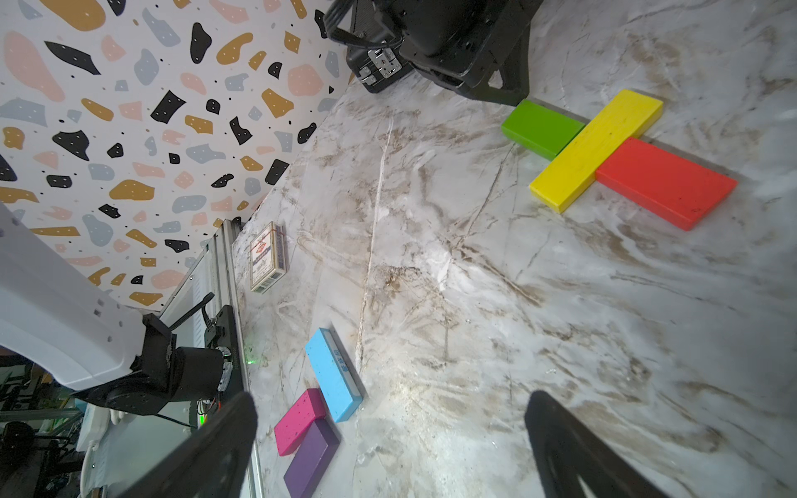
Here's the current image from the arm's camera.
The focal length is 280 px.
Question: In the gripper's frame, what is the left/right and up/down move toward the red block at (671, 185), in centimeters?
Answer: In the gripper's frame, pointing the fingers straight at the red block at (671, 185) calls for a shift of 16.7 centimeters right and 4.4 centimeters up.

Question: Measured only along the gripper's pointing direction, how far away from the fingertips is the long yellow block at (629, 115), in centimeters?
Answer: Roughly 15.1 centimeters.

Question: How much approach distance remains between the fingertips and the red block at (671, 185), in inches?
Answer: About 4.1 inches along the axis.

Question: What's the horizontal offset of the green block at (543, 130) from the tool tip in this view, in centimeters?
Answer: 12.1 centimeters right to line up with the green block at (543, 130).

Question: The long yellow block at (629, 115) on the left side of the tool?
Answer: Nope

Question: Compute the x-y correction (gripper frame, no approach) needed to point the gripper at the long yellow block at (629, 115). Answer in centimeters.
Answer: In gripper coordinates, pointing the fingers straight at the long yellow block at (629, 115) calls for a shift of 16.3 centimeters right and 7.8 centimeters up.

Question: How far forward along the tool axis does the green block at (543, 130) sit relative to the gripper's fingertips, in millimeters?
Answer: Something like 181 millimeters.

